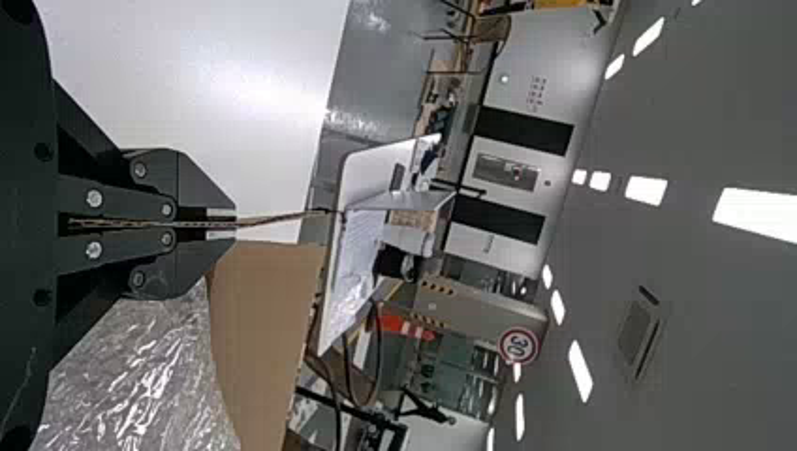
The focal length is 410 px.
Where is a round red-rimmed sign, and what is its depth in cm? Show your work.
Position in the image: (519, 342)
Opposite edges: (499, 345), (538, 345)
Size in the image = 538 - 499 = 39 px
Real size ≈ 45.4 cm
Distance from the camera = focal length × real size / size in the image = 410 × 45.4 / 39 = 477.3 cm
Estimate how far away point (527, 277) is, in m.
10.700
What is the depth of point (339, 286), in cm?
114.0
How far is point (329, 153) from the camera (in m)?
2.586
